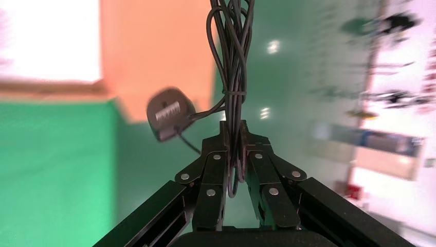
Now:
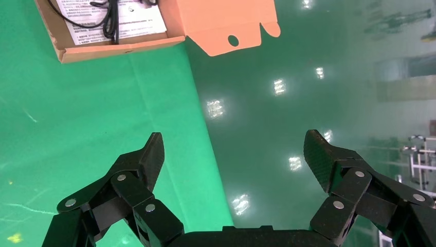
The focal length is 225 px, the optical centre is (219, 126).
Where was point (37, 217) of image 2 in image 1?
out of view
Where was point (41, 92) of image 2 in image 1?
out of view
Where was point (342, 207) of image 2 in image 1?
on the gripper
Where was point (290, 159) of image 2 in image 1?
hidden
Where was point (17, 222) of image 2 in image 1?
out of view
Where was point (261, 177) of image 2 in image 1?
hidden
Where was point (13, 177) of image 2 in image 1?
out of view
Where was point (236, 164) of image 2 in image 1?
hidden
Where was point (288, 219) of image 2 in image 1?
out of view
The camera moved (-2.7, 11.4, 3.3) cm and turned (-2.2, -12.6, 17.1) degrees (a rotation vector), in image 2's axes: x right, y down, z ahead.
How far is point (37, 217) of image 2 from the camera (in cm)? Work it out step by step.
Same point in image 1: out of view, so can't triangulate
Depth by eye ≈ 28.2 cm
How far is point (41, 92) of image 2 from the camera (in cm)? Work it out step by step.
Same point in image 1: out of view, so can't triangulate
Depth by eye ≈ 28.7 cm
